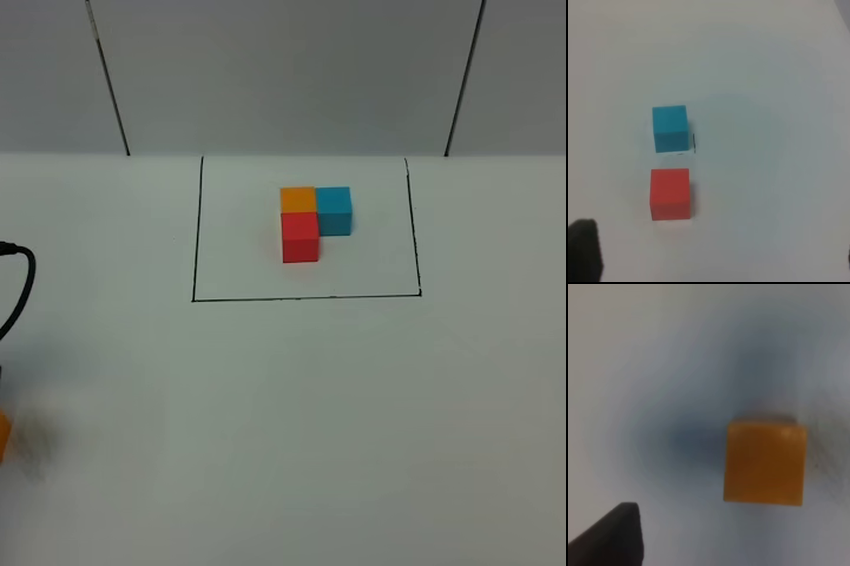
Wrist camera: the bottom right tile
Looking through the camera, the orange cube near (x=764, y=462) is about 19.3 cm away.
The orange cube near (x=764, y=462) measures 4.3 cm across.
